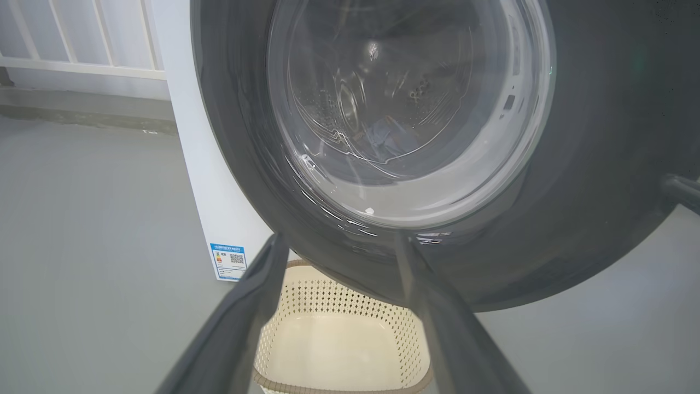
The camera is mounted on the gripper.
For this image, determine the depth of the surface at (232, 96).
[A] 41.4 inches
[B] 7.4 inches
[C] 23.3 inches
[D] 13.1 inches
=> [D]
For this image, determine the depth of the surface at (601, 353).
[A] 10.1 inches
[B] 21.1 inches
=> [B]
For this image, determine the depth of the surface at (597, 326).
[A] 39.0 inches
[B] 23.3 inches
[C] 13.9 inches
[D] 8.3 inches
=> [B]
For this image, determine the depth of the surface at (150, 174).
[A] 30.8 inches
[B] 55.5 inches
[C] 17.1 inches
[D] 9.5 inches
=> [A]
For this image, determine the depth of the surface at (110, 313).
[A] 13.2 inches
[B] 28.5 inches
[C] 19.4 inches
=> [C]
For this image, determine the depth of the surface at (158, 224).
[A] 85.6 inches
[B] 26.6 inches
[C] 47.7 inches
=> [B]
